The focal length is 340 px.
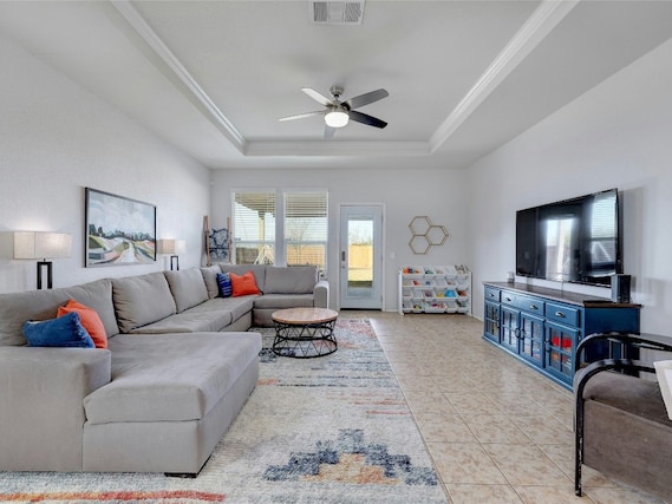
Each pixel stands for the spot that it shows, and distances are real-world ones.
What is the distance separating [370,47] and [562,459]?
321cm

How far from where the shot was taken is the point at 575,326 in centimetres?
280

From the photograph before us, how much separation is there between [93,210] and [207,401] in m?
2.55

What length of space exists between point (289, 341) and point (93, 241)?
7.80 feet

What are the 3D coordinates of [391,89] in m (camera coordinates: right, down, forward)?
(0.59, -1.74, 3.61)

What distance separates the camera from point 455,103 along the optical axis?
3.98 m

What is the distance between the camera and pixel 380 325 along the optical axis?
527 cm

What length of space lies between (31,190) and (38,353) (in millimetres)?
1553

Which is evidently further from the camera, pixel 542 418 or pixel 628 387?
pixel 542 418

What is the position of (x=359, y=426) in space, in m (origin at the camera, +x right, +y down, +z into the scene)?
(0.16, 1.16, 2.25)

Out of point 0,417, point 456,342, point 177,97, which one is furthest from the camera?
point 456,342

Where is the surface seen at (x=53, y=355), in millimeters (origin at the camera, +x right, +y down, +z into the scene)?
(-1472, 541, 1736)

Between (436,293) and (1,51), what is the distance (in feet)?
20.1

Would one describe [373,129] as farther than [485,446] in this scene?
Yes

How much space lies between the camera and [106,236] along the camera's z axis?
348cm

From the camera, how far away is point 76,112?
9.91 ft

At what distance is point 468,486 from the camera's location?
1718 mm

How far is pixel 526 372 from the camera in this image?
333 cm

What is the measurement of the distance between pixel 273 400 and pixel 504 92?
3437 millimetres

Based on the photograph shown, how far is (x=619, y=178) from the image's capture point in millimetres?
2856

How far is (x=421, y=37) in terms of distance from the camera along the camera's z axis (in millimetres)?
2713

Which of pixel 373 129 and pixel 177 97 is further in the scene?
pixel 373 129

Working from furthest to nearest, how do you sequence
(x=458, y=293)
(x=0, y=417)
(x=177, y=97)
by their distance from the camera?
(x=458, y=293) → (x=177, y=97) → (x=0, y=417)
